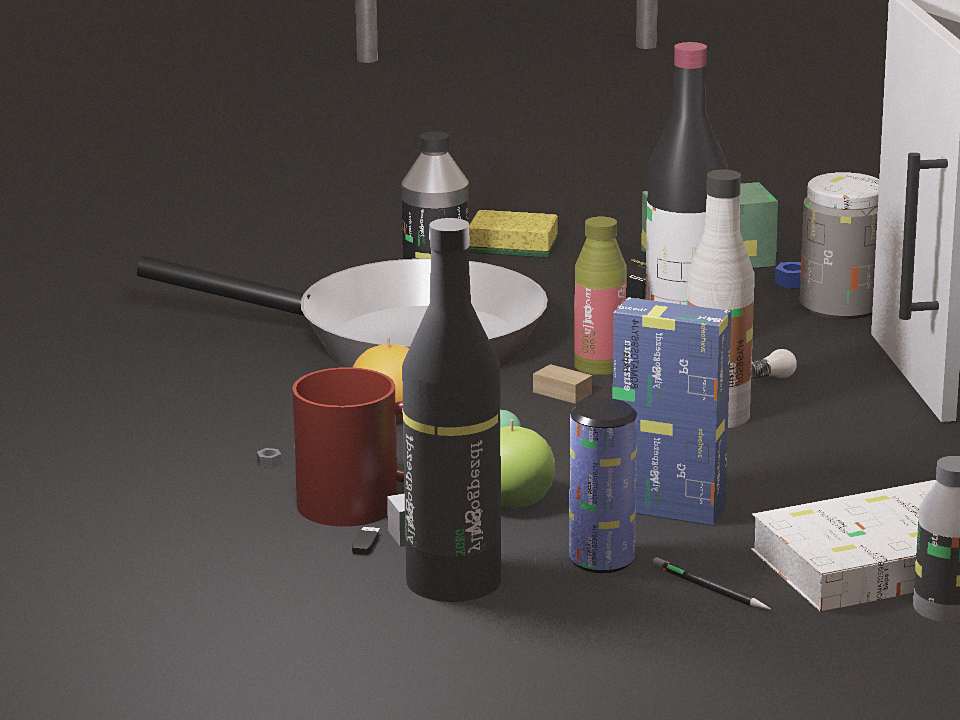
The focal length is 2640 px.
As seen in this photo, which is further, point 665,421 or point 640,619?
point 665,421

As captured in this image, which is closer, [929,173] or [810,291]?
[929,173]

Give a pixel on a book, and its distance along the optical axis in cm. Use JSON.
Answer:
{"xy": [845, 545], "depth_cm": 209.2}

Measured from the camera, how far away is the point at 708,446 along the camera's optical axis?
2175 millimetres

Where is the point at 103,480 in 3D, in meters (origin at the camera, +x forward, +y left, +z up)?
(2.293, 0.327, -0.105)

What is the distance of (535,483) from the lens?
86.73 inches

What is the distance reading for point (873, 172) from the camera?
3065 millimetres

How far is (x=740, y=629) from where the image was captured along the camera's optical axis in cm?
203.2

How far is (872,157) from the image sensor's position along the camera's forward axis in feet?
10.226

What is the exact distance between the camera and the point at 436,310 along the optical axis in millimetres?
2012

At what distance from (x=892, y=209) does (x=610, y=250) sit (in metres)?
0.271

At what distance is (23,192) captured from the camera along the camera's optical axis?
302.0cm

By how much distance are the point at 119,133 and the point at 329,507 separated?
1145 millimetres

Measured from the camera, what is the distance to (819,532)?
83.21 inches

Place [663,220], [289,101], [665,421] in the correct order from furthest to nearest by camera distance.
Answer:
[289,101] > [663,220] > [665,421]

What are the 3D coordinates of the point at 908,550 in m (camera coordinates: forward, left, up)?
(2.083, -0.338, -0.150)

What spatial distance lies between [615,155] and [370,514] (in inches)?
40.46

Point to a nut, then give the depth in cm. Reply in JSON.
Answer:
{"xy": [269, 458], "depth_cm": 231.0}

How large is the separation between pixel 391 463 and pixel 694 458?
0.253 m
